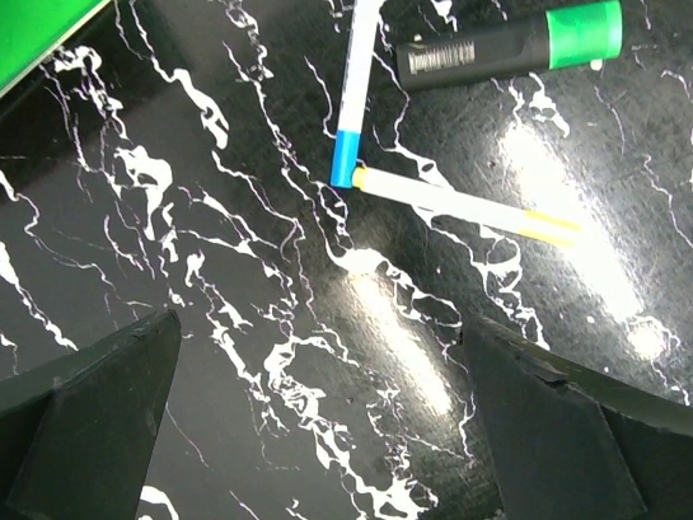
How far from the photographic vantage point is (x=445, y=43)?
0.250 m

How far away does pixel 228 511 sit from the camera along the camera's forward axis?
32.9cm

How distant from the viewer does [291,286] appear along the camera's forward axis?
29.6 cm

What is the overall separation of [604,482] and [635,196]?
22.5 cm

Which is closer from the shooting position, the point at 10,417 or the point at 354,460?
the point at 10,417

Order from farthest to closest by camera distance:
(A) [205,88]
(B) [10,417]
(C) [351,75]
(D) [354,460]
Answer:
(D) [354,460] > (A) [205,88] > (C) [351,75] > (B) [10,417]

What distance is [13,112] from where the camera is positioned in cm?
30.4

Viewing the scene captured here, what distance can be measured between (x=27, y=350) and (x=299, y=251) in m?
0.208

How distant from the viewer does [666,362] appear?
0.272 m

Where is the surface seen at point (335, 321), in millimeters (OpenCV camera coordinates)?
(-7, 36, 295)

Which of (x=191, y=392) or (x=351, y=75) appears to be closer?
(x=351, y=75)

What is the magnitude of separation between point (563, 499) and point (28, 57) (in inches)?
13.62

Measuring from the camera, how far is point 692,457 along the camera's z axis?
5.9cm

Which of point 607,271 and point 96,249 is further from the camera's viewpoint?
point 96,249

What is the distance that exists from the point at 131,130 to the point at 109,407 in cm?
23.8

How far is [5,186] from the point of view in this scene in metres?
0.314

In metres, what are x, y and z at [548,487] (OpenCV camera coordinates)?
(0.038, 0.043, 0.095)

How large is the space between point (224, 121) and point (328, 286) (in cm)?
11.4

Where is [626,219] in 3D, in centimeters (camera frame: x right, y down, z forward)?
(14.6, -2.1, 26.3)

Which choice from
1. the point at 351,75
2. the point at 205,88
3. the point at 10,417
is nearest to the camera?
the point at 10,417

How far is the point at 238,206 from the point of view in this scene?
0.293 meters

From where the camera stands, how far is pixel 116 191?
0.992ft

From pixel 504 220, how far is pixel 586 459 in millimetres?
199
